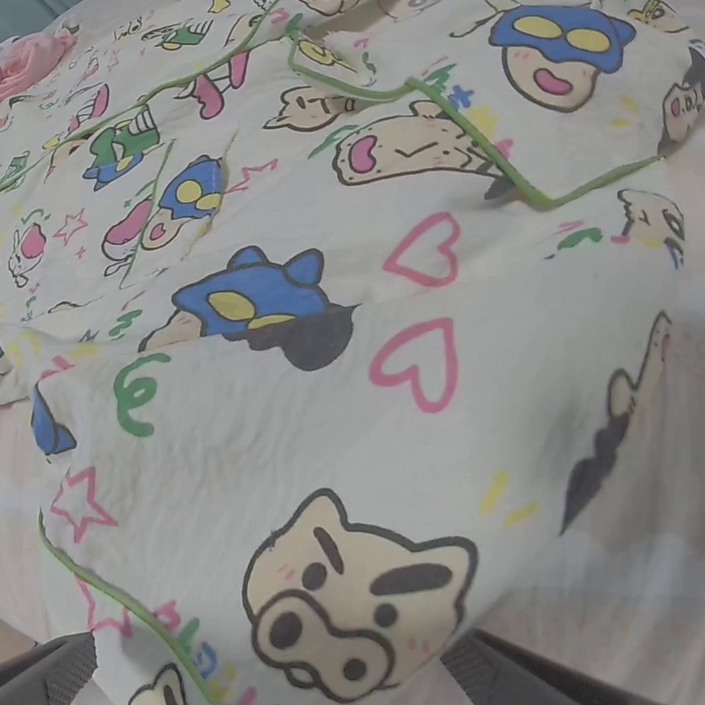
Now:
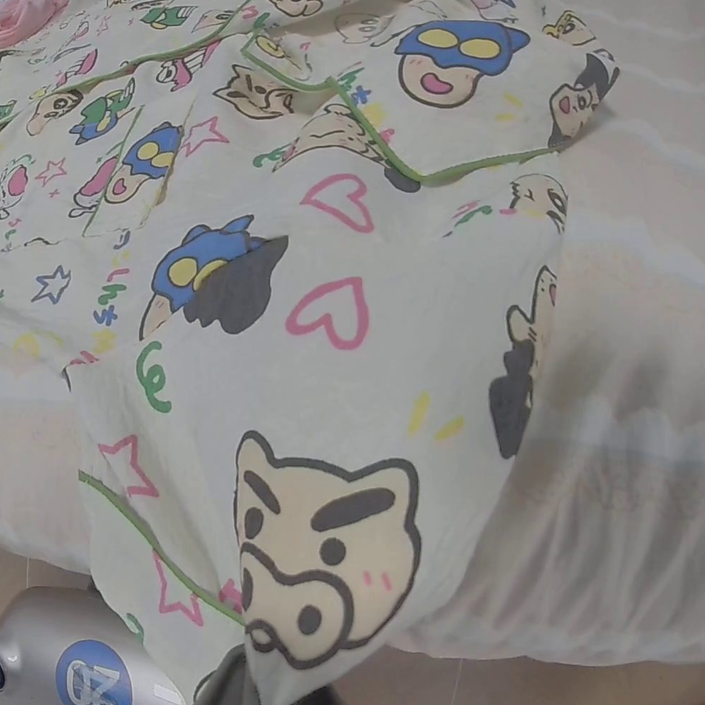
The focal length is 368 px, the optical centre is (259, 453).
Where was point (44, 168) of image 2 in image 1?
[62, 223]
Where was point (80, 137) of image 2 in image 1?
[98, 181]
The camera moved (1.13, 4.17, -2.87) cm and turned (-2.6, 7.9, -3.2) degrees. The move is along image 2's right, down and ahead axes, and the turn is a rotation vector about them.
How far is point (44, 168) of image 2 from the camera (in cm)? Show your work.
In image 1: (62, 223)
Lens distortion: too large to triangulate
Depth ≈ 17.0 cm
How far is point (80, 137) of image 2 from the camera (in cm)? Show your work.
In image 1: (98, 181)
Lens distortion: too large to triangulate
Depth ≈ 16.4 cm
